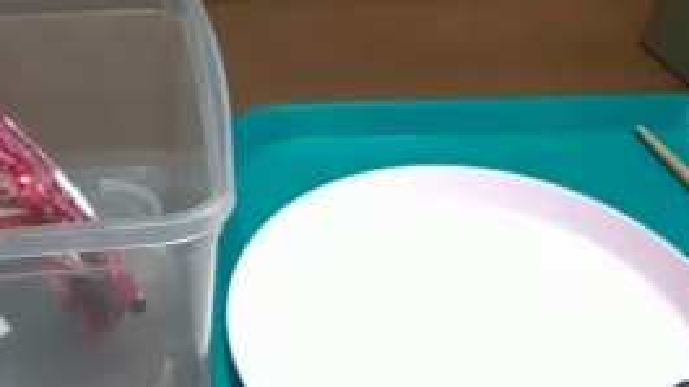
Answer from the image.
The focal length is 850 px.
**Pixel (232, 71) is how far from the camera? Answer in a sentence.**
The estimated depth of pixel (232, 71) from the camera is 516 millimeters.

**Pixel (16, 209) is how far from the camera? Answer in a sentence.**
The estimated depth of pixel (16, 209) from the camera is 294 millimeters.

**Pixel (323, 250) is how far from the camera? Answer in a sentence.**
The estimated depth of pixel (323, 250) from the camera is 356 millimeters.

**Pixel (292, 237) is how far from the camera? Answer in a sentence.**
The estimated depth of pixel (292, 237) from the camera is 351 millimeters.

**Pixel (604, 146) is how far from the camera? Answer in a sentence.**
The estimated depth of pixel (604, 146) from the camera is 460 millimeters.

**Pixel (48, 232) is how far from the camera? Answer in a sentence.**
The estimated depth of pixel (48, 232) from the camera is 212 millimeters.

